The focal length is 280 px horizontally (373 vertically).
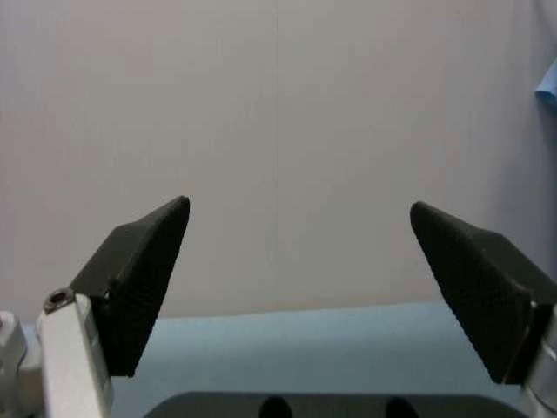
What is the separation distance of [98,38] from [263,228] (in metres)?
0.47

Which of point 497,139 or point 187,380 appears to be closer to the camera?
point 187,380

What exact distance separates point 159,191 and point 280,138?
28.9cm

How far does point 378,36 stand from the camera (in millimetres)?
712

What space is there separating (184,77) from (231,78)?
10.4 cm

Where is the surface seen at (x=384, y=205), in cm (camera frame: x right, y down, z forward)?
(27.6, -0.7, 71.8)

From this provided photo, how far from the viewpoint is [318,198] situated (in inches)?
27.28

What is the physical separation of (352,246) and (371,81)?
0.32m

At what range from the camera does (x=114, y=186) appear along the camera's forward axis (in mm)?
608

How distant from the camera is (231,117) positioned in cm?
65.2

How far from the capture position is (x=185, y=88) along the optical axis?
0.63 meters

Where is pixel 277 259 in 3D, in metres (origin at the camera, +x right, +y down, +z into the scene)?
(0.003, 0.091, 0.679)

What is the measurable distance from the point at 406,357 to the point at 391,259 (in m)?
0.20

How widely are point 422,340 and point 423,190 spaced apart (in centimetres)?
29.4

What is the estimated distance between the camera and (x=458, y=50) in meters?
0.76

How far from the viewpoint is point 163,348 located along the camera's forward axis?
1.861ft

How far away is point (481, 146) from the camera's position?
0.76 metres

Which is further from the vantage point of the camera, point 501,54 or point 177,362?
point 501,54

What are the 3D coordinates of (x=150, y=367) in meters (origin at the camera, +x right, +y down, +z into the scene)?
(-0.245, 0.231, 0.548)

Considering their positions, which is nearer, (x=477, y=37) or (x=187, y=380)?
(x=187, y=380)

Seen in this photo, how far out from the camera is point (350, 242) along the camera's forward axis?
70.6 cm
